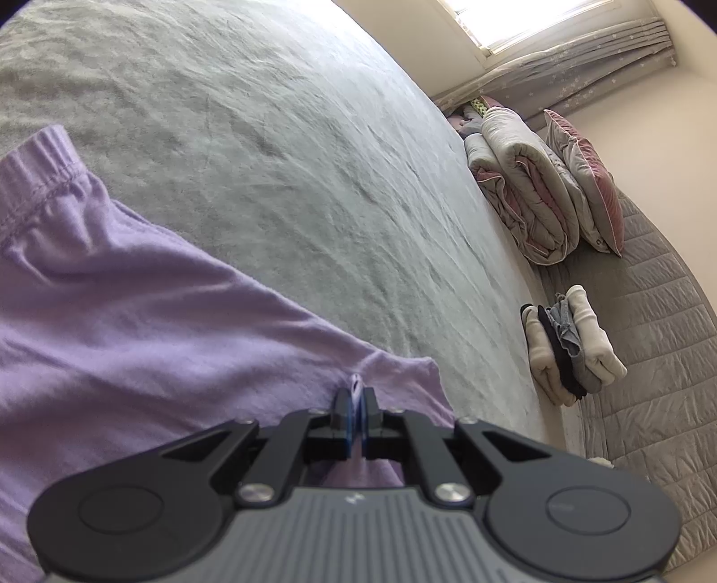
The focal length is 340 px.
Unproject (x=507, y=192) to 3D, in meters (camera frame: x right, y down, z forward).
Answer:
(0.516, -0.411, 0.988)

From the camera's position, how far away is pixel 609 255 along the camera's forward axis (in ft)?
3.490

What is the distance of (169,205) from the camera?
0.425 feet

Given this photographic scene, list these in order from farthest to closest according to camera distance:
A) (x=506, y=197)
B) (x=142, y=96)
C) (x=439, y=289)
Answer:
(x=506, y=197), (x=439, y=289), (x=142, y=96)

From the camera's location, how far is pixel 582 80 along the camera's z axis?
1580 millimetres

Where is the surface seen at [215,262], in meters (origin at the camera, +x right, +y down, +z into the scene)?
(-0.055, -0.021, 0.124)

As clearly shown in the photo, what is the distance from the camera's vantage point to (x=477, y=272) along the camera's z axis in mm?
492

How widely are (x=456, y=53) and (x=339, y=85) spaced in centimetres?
219.9

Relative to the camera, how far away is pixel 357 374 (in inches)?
6.89

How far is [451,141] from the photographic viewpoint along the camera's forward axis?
1026mm

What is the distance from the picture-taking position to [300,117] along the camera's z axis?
0.259 m

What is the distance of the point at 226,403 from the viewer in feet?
0.373

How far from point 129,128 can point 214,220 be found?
2.85 inches

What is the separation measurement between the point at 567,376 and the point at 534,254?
0.694 meters

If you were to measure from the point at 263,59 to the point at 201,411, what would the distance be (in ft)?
1.085

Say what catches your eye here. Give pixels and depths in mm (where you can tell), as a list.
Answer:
- lilac garment [135,314]: 96 mm
- pillow [587,180]: 884 mm
- rolled duvet [524,193]: 966 mm
- grey bedsheet [269,135]: 212 mm
- quilted grey mat [650,314]

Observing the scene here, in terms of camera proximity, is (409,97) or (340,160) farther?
(409,97)

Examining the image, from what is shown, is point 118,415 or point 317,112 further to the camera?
point 317,112
